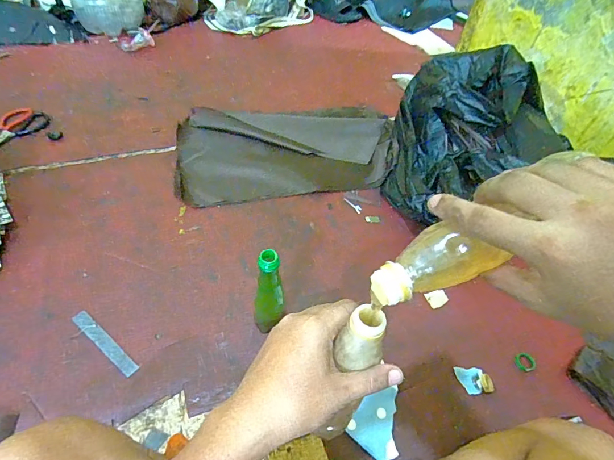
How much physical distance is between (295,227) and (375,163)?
0.315m

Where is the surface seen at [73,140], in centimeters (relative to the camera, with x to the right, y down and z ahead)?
(-65.9, -25.2, 102.5)

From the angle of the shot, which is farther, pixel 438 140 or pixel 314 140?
pixel 314 140

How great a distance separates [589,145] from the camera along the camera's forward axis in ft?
3.753

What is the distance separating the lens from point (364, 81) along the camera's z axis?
1.419 metres

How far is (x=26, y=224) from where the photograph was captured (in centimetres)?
77.3

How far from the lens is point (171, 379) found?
619 millimetres

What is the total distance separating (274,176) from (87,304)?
517 millimetres

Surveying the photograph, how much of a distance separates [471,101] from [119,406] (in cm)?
96.3

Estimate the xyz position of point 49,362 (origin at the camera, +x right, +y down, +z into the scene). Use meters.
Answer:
(-0.443, 0.227, 0.622)

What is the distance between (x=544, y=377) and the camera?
2.284ft

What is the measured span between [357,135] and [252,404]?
0.977 metres

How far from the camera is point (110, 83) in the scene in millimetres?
1278

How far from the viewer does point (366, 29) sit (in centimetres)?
182.5

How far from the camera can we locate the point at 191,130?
1050 mm

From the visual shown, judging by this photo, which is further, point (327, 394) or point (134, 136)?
point (134, 136)

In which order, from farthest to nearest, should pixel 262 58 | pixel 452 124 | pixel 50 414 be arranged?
pixel 262 58 > pixel 452 124 > pixel 50 414

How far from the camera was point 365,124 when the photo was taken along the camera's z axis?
1.161m

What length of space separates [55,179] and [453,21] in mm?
2039

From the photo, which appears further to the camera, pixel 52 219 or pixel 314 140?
pixel 314 140

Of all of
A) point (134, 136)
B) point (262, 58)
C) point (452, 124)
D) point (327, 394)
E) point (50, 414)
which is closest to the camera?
point (327, 394)

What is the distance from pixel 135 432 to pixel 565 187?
62.7 centimetres

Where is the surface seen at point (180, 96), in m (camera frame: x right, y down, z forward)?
(-0.415, -0.436, 1.206)
